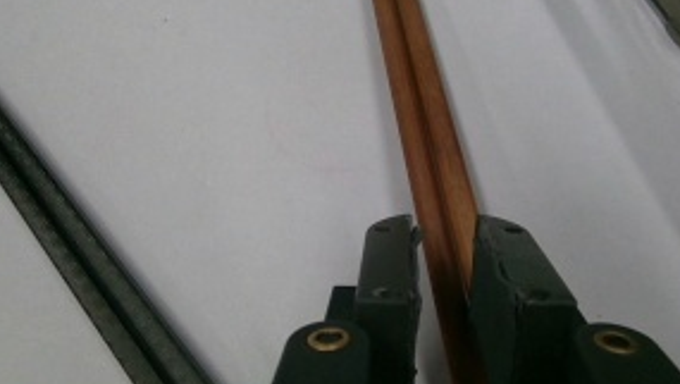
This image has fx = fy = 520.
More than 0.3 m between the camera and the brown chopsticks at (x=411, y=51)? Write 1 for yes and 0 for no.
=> 0
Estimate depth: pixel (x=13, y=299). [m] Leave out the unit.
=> 0.132
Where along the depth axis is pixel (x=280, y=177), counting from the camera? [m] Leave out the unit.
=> 0.139
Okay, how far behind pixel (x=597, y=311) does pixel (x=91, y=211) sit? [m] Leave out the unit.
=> 0.022
